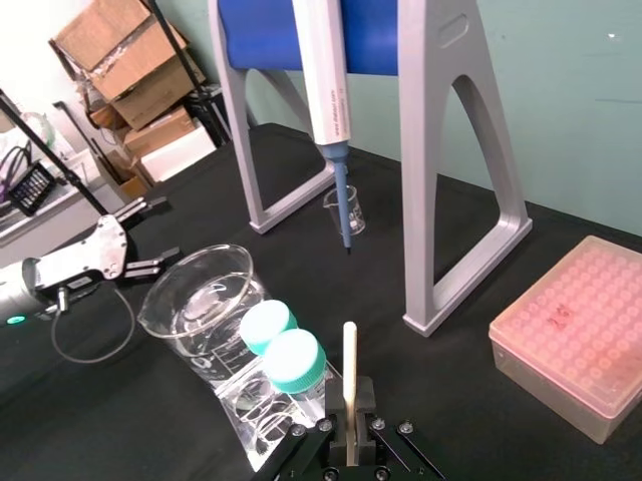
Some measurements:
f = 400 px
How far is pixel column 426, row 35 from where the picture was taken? ~22.1 centimetres
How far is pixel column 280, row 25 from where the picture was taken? ~33.6 centimetres
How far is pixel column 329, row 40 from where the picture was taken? ~26.5 centimetres
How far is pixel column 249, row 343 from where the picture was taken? ~24.5 centimetres
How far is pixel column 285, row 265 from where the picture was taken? ~47.9 centimetres
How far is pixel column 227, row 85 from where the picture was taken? ~44.5 centimetres
